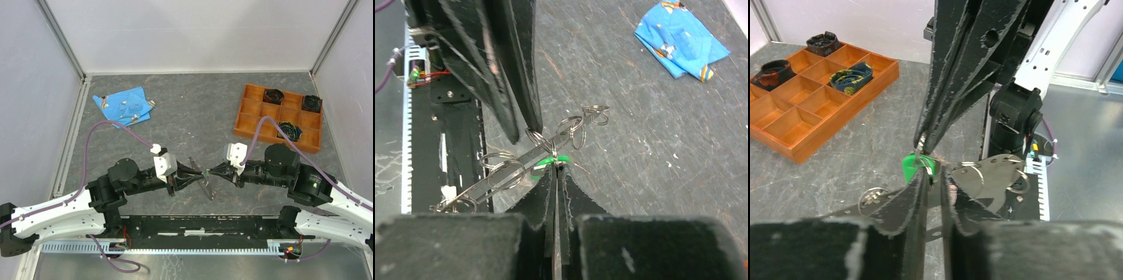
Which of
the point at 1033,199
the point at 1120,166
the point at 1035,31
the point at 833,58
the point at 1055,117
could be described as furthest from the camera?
the point at 833,58

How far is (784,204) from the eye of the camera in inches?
17.10

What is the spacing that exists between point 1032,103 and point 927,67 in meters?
0.391

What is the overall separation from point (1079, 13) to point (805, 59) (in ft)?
2.139

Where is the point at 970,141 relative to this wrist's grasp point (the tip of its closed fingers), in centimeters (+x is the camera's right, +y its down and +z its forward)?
(7.5, -1.7, 39.6)

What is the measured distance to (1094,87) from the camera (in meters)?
0.682

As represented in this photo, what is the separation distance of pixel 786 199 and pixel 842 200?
98mm

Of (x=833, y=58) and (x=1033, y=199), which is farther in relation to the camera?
(x=833, y=58)

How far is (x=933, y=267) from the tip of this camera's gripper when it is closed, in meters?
0.285

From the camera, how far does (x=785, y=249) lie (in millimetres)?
31

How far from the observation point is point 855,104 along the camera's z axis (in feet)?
1.867

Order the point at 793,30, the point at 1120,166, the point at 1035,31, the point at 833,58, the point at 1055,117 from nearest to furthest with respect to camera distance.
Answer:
the point at 1035,31, the point at 1120,166, the point at 1055,117, the point at 833,58, the point at 793,30

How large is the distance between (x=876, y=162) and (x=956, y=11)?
1.322 ft

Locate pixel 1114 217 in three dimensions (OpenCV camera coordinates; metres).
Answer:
(0.310, 0.136, 0.433)

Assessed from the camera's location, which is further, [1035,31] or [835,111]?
[835,111]

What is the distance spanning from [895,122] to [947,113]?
1.411ft

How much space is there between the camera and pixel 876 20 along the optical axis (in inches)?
28.28

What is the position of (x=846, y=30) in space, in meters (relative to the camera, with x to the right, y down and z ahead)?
(-0.274, -0.332, 0.759)

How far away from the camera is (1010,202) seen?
1.458 ft

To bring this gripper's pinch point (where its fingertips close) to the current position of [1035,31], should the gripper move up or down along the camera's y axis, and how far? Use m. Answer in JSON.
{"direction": "up", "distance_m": 0.088}

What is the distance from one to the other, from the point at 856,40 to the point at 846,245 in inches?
33.08

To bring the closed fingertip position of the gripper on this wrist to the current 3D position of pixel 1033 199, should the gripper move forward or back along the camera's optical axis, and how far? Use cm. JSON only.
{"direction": "forward", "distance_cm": 30.1}

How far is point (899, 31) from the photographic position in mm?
727

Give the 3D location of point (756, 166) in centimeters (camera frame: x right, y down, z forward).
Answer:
(-34.8, 5.1, 48.4)

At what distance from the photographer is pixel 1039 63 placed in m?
0.413

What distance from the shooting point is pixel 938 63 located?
147mm
